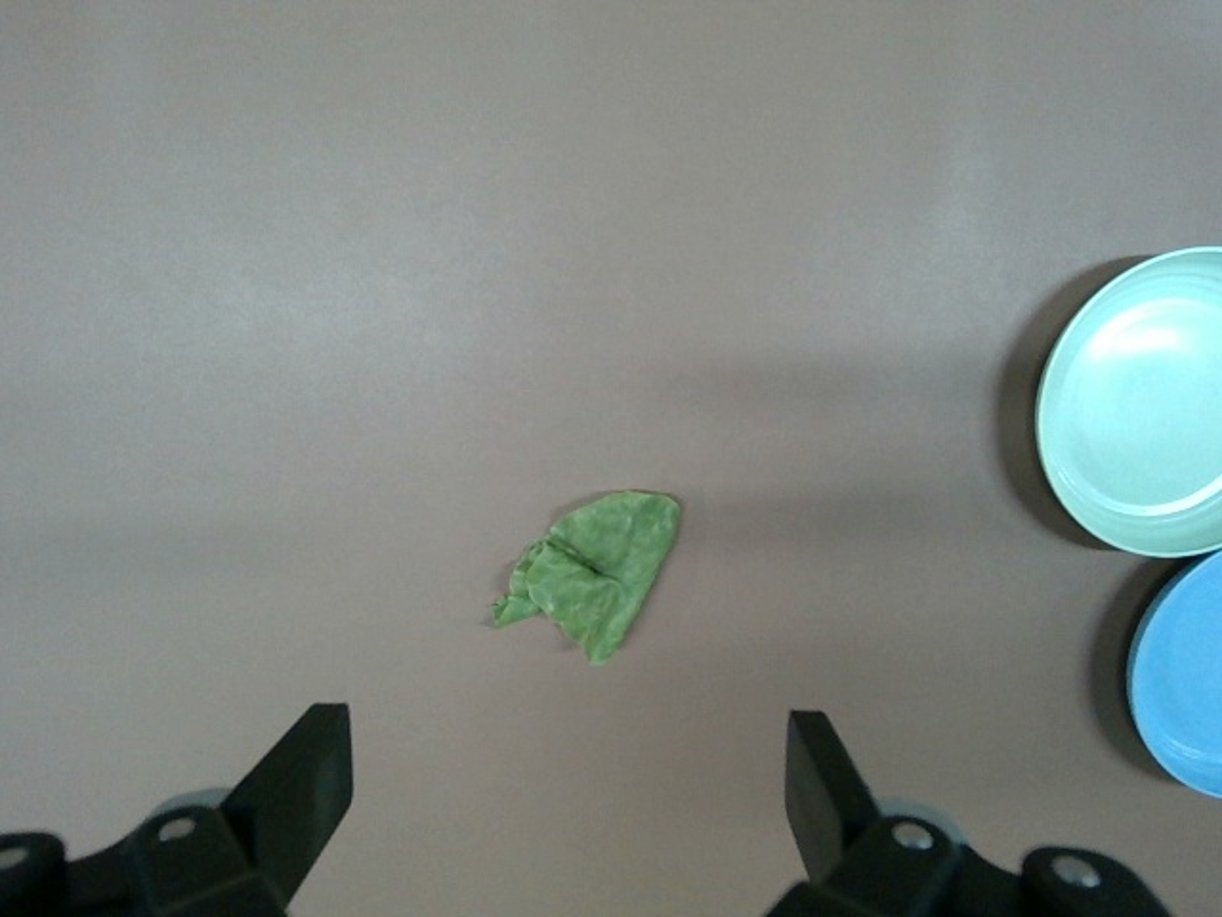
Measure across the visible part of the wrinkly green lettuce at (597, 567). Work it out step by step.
True span ≈ 7.9 cm
Opposite edges: (541, 539), (648, 593)
Span in pixels = √((648 - 541)² + (593 - 539)²) = 120 px
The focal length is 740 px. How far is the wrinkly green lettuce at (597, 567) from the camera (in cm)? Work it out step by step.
Distance from the camera = focal length × true span / span in pixels = 740 × 7.9 / 120 = 48.7 cm
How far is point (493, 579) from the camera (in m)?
0.498
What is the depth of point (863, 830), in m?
0.111
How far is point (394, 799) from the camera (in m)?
0.523
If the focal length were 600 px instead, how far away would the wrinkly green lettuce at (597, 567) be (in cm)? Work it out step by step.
Distance from the camera = focal length × true span / span in pixels = 600 × 7.9 / 120 = 39.5 cm
